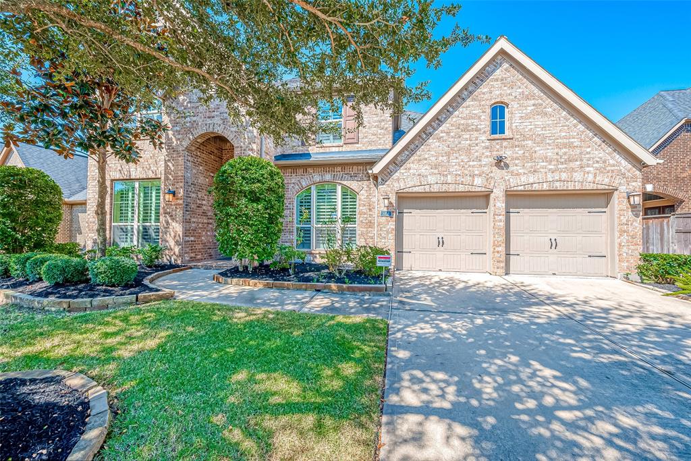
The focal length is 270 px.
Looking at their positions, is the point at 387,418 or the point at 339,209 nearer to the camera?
the point at 387,418

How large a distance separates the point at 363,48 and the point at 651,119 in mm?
15744

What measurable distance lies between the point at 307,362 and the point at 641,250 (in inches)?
381

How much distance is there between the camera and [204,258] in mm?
10242

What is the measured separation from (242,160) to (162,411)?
625 centimetres

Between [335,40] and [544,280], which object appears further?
[544,280]

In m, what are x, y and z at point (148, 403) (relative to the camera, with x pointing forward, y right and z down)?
(2.19, -1.63, 1.43)

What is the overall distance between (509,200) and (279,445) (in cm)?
876

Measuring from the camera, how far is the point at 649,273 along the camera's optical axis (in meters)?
6.87

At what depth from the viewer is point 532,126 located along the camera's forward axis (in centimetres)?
785

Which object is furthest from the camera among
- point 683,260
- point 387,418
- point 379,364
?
point 683,260

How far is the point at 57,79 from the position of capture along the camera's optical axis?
15.7 feet

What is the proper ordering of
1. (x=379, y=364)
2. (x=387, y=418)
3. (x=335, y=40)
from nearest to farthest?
(x=387, y=418), (x=379, y=364), (x=335, y=40)

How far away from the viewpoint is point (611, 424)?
81.2 inches

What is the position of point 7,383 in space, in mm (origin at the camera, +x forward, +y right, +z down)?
(2404, -3057, 1380)

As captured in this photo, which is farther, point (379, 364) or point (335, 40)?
point (335, 40)

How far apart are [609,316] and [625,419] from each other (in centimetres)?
324

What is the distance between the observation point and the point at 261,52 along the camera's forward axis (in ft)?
16.9

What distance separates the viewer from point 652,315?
14.8 ft

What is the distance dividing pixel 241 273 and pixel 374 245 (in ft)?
13.4

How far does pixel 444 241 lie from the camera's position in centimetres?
860

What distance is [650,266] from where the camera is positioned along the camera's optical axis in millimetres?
6824

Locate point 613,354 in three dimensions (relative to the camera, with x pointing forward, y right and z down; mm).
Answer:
(3143, 3173, 1469)
